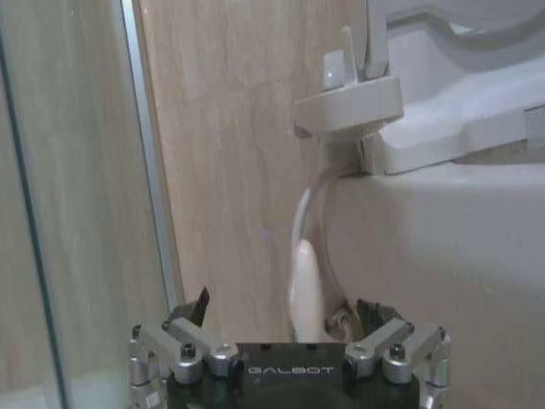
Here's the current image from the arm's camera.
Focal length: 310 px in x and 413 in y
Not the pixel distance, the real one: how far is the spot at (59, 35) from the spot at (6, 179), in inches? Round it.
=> Estimated: 9 inches.
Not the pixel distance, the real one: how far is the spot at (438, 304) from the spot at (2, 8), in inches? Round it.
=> Estimated: 22 inches.
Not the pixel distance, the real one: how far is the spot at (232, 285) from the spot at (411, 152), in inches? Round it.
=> Estimated: 17 inches.
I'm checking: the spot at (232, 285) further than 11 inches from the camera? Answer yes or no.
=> Yes
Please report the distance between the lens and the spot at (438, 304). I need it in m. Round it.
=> Roughly 0.30 meters.
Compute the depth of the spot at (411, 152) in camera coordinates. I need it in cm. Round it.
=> Maybe 37 centimeters.
